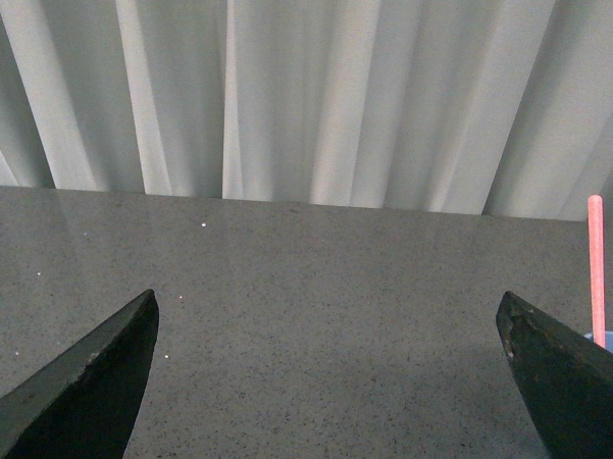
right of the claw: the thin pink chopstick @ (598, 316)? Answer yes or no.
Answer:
Yes
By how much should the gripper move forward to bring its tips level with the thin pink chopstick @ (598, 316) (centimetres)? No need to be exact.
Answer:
15 cm
